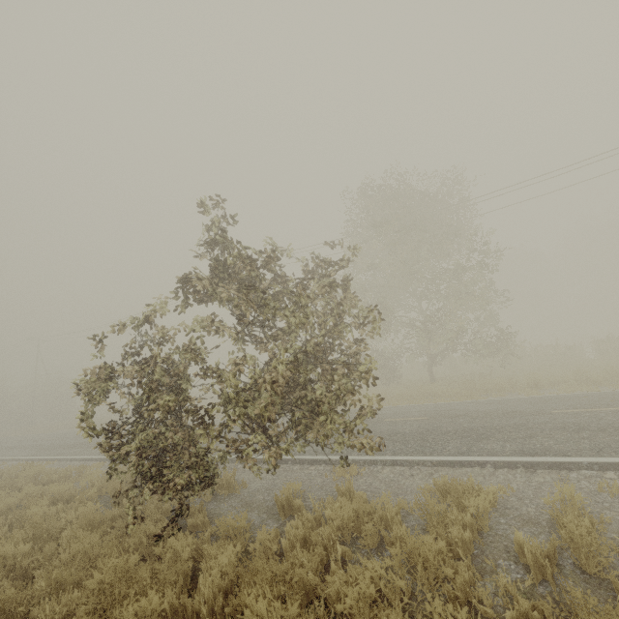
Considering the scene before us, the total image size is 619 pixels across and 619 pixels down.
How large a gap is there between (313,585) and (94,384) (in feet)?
14.4

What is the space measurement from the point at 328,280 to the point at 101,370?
4531 mm

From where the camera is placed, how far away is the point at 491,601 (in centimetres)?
324

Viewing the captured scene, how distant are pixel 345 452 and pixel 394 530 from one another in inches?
172

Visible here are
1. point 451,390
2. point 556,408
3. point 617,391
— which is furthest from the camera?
point 451,390

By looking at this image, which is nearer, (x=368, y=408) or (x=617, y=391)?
(x=368, y=408)

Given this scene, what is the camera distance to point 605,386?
12.5 metres

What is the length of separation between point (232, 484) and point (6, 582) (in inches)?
151

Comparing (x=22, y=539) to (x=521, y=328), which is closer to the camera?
(x=22, y=539)

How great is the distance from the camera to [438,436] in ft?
27.6

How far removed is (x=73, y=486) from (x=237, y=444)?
7.50 meters

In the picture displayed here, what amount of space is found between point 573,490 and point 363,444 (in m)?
2.78

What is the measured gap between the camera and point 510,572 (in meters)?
3.59

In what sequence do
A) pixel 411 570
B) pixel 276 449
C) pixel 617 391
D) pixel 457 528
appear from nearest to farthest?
pixel 411 570
pixel 457 528
pixel 276 449
pixel 617 391

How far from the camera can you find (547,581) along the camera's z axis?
3.38 metres

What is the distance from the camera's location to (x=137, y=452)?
511 cm

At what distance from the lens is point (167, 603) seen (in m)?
3.70

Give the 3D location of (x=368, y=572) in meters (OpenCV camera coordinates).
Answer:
(0.66, 2.92, 3.44)

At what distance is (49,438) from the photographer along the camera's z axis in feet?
72.8

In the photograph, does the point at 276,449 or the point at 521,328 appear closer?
the point at 276,449

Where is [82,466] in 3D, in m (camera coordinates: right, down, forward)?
(-7.98, 5.53, 10.88)

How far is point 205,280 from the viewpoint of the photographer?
535 cm
